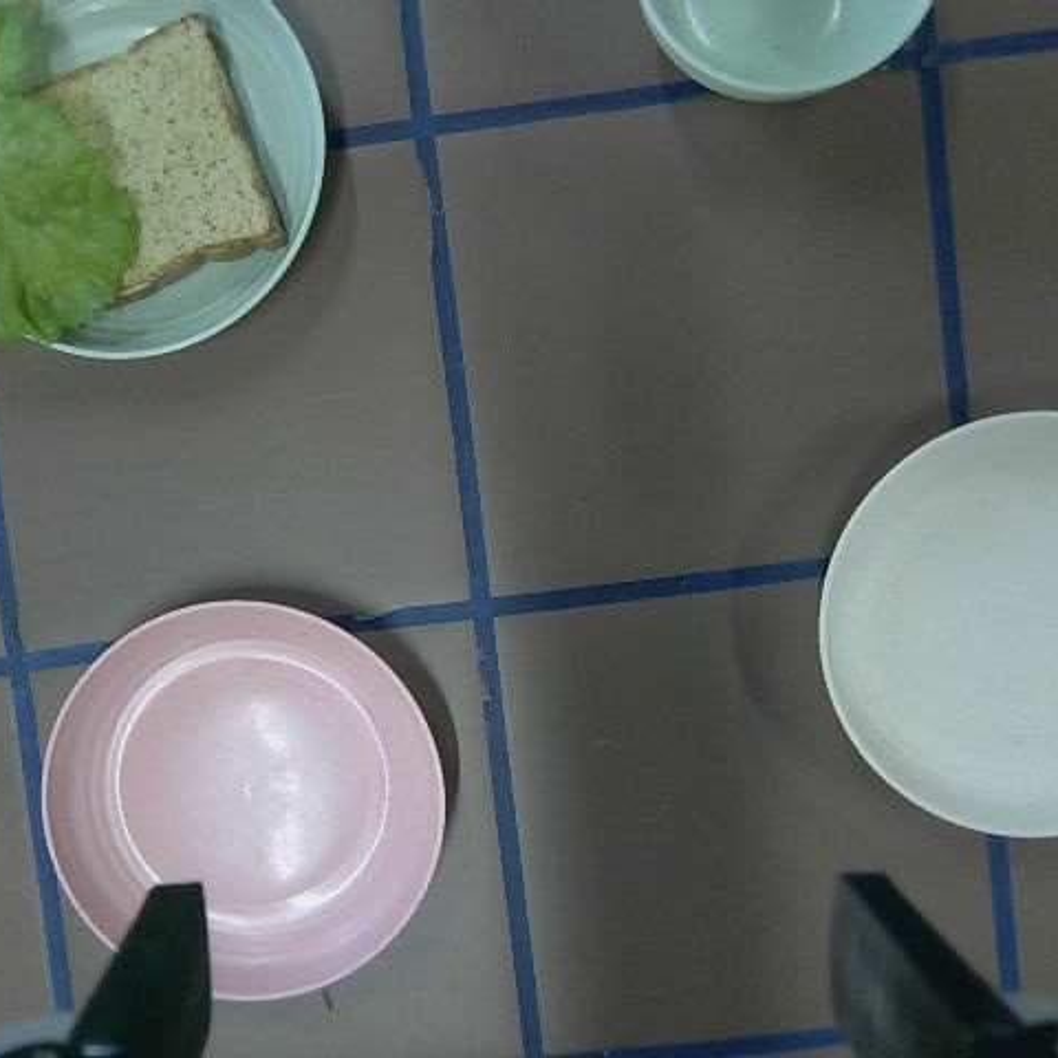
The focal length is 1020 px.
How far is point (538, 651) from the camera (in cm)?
51.6
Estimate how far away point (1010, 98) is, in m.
0.49
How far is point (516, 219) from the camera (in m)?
0.51
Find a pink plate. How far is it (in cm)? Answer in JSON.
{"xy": [239, 750], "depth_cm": 52.3}
